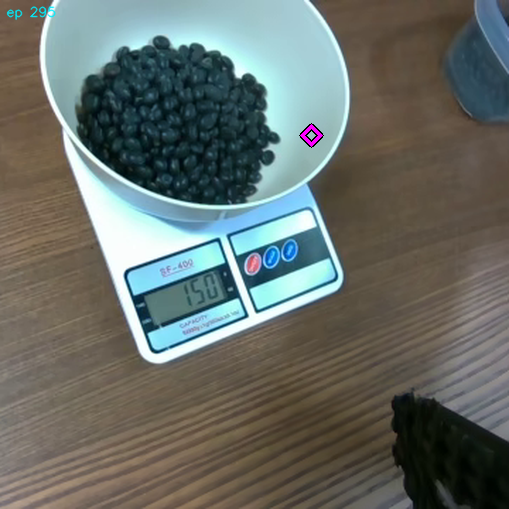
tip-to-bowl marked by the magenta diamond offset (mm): 72 to the right, 16 up and 210 forward
